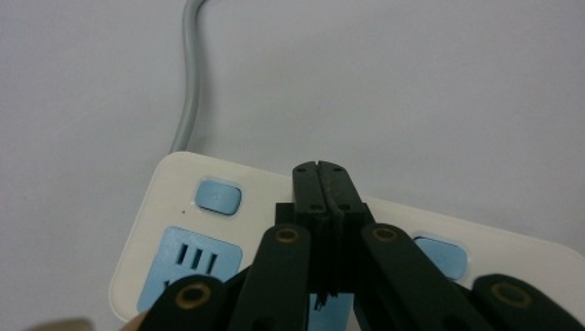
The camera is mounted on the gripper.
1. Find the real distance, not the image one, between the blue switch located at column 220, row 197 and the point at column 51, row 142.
12.6 cm
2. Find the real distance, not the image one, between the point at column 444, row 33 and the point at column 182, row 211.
16.1 cm
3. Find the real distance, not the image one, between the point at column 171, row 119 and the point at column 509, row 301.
16.3 cm
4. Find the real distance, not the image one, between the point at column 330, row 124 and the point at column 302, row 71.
3.6 cm
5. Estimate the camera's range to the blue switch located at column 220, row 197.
11.8 cm
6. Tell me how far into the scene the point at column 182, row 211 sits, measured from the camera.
12.0 cm
